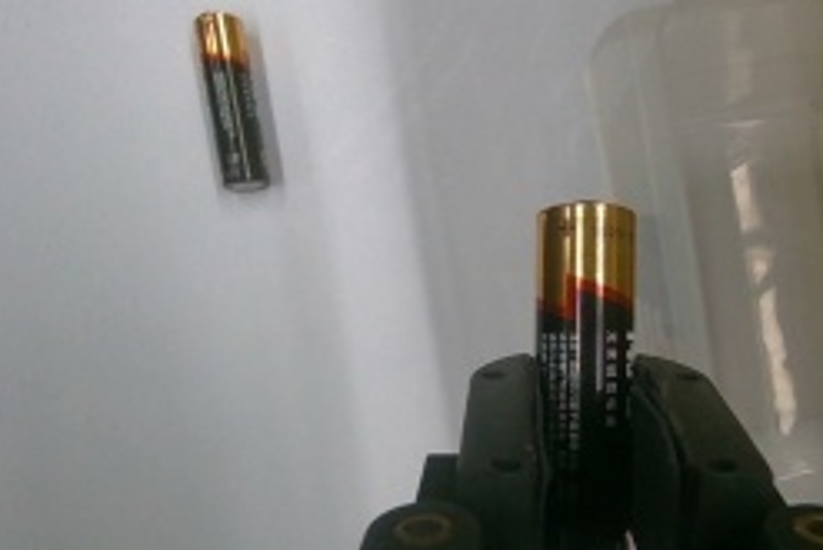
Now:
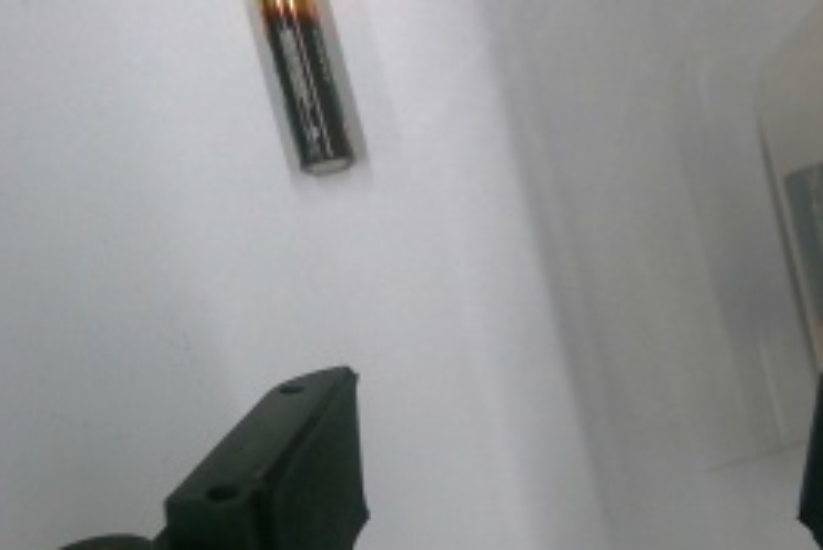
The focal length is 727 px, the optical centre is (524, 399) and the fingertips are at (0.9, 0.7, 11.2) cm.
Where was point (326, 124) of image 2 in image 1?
[246, 152]
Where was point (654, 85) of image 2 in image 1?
[530, 142]
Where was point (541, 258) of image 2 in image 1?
[424, 278]
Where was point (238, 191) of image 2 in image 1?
[171, 201]
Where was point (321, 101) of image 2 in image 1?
[244, 133]
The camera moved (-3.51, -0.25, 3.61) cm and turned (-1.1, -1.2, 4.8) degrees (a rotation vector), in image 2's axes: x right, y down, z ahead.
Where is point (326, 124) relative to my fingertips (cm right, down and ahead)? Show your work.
In image 1: (246, 152)
Lens distortion: small
Without the rotation = (246, 152) rotated by (1.1, 1.2, -4.8) degrees = (241, 162)
Disparity in x = 241 - 326 = -85 px
Pixels from centre = 241 - 524 = -283 px
Depth = (focal length × move right - pixels from centre × move ahead) / disparity = (727 × (-3.51) - (-283) × 3.61) / (-85) = (-2551.77 - (-1021.63)) / (-85) = -1530.14 / (-85) = 18.0 cm
Right of the camera = (x - centre x) × depth / focal length = (326 - 524) × 18.0 / 727 = -4.9 cm
Down from the camera = (y - centre y) × depth / focal length = (124 - 399) × 18.0 / 727 = -6.8 cm
From the fingertips = (right, down, depth) - fingertips = (-4.9, -6.8, 18.0) - (0.9, 0.7, 11.2) = (-5.8, -7.5, 6.8) cm
Between the fingers? no
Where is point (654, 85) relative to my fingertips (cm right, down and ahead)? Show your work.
In image 1: (530, 142)
Lens distortion: small
Without the rotation = (530, 142) rotated by (1.1, 1.2, -4.8) degrees = (523, 126)
Disparity in x = 523 - 654 = -131 px
Pixels from centre = 523 - 524 = -1 px
Depth = (focal length × move right - pixels from centre × move ahead) / disparity = (727 × (-3.51) - (-1) × 3.61) / (-131) = (-2551.77 - (-3.61)) / (-131) = -2548.16 / (-131) = 19.5 cm
Right of the camera = (x - centre x) × depth / focal length = (654 - 524) × 19.5 / 727 = 3.5 cm
Down from the camera = (y - centre y) × depth / focal length = (85 - 399) × 19.5 / 727 = -8.4 cm
From the fingertips = (right, down, depth) - fingertips = (3.5, -8.4, 19.5) - (0.9, 0.7, 11.2) = (2.6, -9.1, 8.3) cm
Between the fingers? no
